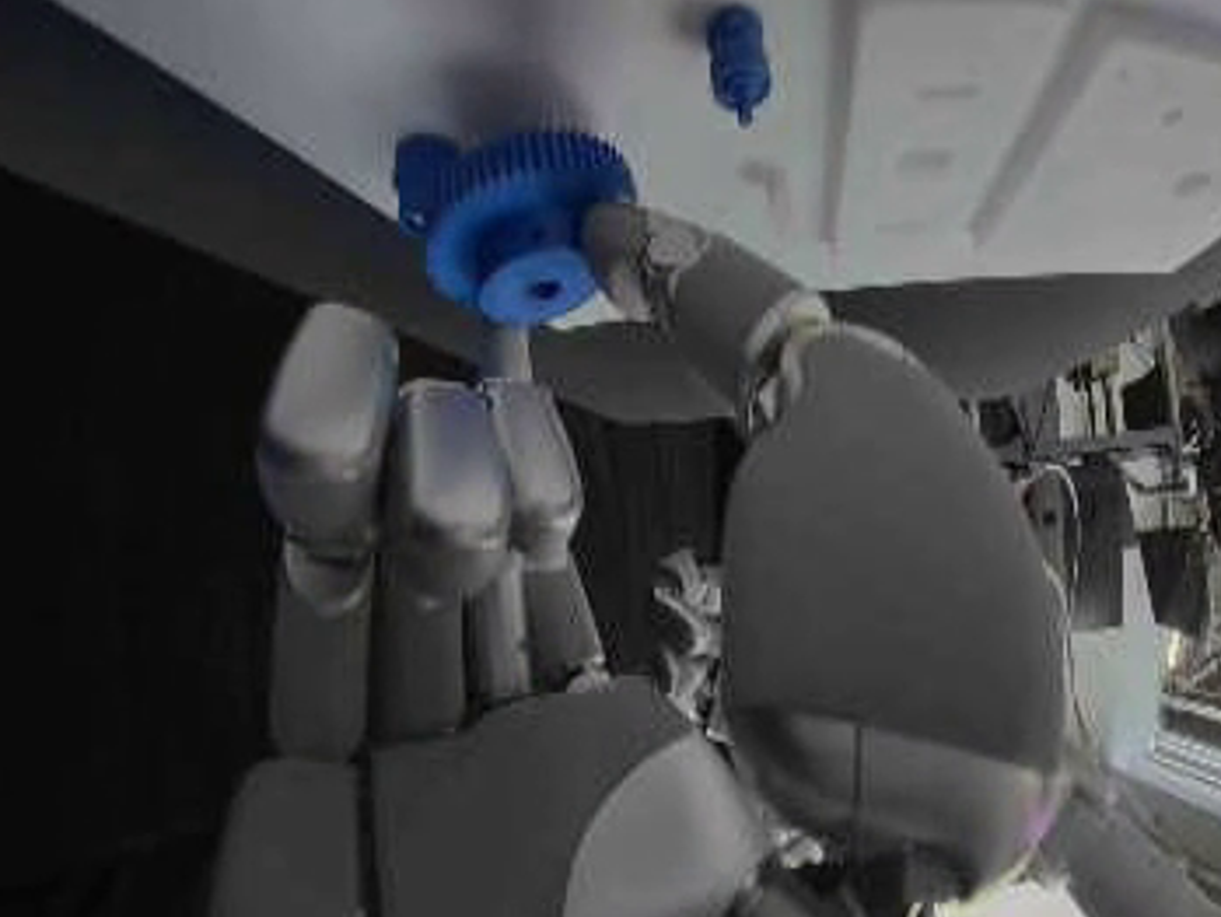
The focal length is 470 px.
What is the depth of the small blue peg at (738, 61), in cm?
9.1
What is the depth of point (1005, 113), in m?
0.09
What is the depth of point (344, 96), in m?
0.11
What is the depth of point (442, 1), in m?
0.09
